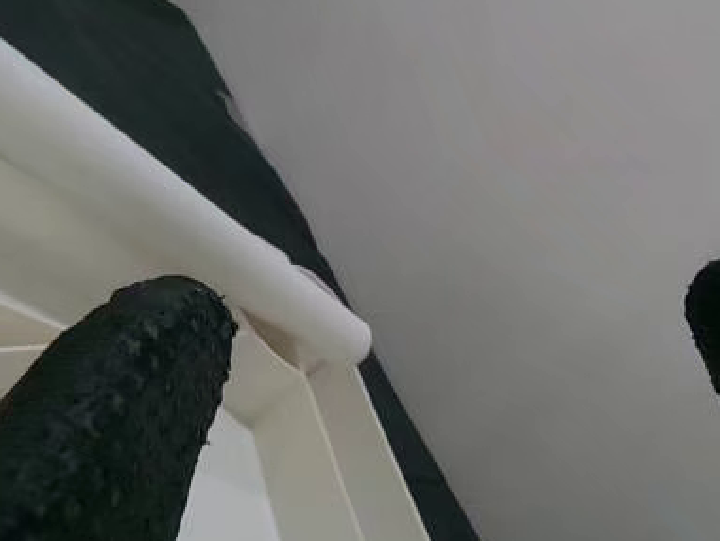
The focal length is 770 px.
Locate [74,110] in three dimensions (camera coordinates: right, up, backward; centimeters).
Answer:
(-9.0, 5.0, -24.4)

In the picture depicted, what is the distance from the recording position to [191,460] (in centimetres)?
9.2

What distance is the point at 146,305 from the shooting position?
0.087 m

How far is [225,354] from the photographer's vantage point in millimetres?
106

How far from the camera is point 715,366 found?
3.74 inches

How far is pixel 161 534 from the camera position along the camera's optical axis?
8.1cm

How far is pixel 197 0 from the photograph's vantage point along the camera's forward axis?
0.774 metres

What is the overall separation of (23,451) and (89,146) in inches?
7.85

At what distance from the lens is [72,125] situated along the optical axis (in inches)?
9.49

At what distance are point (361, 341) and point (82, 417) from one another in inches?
12.13

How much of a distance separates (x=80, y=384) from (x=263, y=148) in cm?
64.0

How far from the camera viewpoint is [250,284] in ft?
1.016

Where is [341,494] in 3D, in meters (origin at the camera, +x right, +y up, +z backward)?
(-0.007, -0.083, -0.290)

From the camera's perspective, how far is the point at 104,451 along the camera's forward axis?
2.63 inches

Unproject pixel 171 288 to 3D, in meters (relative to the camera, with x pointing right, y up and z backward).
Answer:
(-0.023, -0.002, -0.095)
